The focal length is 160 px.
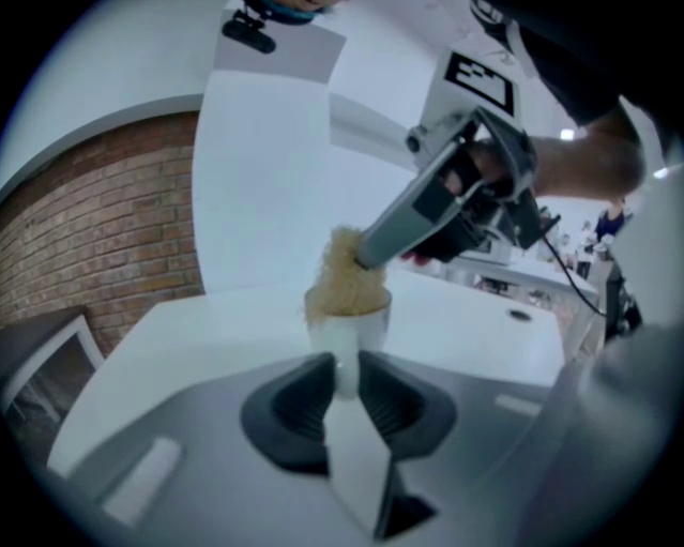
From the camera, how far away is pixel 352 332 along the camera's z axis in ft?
0.373

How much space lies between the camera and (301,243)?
48.4cm

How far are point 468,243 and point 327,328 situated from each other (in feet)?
0.500

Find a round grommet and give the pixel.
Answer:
(520,316)

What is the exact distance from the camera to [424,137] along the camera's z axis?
0.097m

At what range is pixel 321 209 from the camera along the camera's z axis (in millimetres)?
493

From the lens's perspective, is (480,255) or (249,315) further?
(480,255)

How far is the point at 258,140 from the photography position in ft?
1.136

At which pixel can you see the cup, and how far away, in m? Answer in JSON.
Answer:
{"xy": [351, 324], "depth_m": 0.114}

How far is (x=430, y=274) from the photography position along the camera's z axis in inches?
48.49

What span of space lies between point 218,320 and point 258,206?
311 millimetres

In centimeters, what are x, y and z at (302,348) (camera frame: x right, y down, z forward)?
(-5.3, 10.1, 20.2)

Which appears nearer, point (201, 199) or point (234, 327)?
point (234, 327)

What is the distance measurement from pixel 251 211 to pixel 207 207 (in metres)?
0.119

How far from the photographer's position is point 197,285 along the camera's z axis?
0.490 meters

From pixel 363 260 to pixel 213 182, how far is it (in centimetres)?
46.8

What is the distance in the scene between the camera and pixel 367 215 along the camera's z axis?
0.801 metres

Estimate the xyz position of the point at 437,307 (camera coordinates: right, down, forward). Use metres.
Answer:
(0.198, 0.072, 0.302)

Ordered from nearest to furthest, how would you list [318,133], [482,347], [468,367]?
1. [468,367]
2. [482,347]
3. [318,133]
